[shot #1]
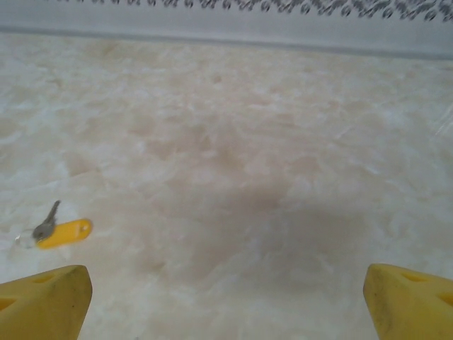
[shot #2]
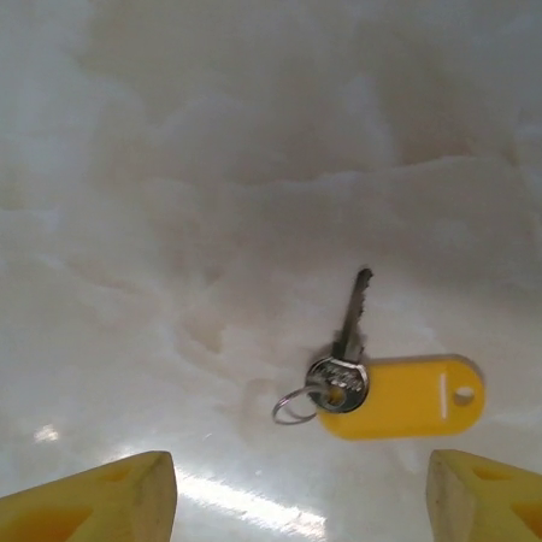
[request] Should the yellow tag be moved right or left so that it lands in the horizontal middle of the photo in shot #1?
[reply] Right.
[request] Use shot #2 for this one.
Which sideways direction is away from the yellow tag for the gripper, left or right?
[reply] Left.
